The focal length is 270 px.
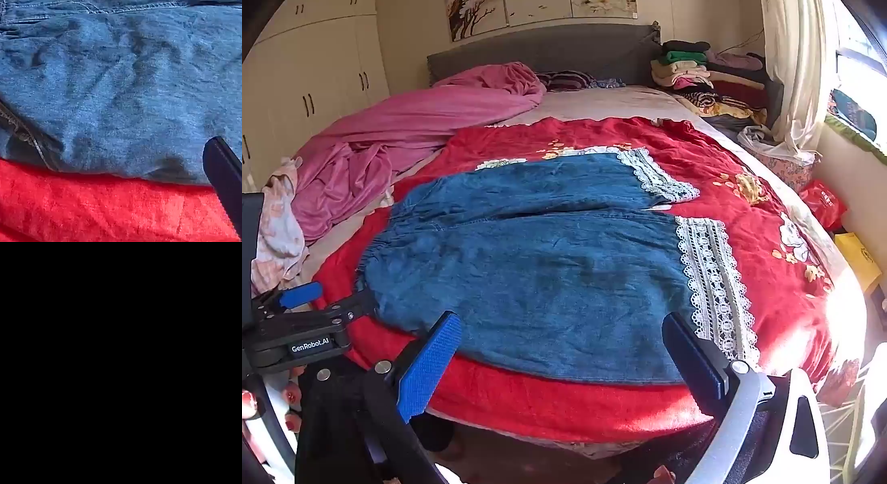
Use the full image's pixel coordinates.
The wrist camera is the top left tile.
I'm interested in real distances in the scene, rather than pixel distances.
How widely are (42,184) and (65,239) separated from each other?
4.6 centimetres

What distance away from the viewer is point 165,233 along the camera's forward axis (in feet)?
0.63

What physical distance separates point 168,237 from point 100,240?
1.98 inches

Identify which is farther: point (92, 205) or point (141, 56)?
point (141, 56)

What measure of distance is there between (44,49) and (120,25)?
7.5 centimetres

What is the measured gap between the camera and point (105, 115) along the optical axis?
204 mm

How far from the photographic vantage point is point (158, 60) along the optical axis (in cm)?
23.2

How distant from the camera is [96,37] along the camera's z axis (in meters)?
0.23

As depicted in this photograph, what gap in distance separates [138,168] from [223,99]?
3.90 inches

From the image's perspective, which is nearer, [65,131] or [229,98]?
[65,131]

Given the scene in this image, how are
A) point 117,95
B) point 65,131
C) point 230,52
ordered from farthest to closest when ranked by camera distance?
point 230,52 → point 117,95 → point 65,131

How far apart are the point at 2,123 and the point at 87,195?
0.09 m

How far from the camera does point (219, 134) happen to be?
0.686 ft

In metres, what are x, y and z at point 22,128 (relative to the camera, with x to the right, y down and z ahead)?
(-0.073, 0.007, 0.197)

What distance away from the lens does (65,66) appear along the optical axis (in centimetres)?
22.0

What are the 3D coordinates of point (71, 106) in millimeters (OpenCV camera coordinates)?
(-37, -10, 202)

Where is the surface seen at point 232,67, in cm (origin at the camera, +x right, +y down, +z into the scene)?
(10.5, -4.6, 23.9)

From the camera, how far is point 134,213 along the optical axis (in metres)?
0.19

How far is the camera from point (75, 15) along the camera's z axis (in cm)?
24.5

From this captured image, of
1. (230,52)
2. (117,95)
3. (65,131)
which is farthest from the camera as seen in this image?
(230,52)

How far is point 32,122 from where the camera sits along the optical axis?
0.621 feet

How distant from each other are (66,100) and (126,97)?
0.152ft
